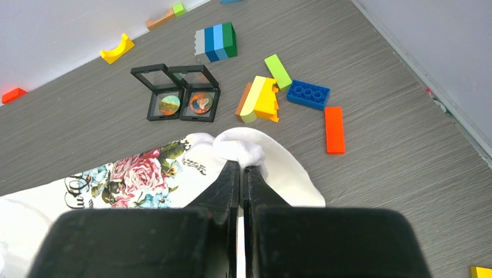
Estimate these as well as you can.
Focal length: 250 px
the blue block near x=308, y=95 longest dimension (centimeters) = 7
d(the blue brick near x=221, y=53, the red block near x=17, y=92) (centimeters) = 56
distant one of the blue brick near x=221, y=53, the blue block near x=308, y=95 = blue brick
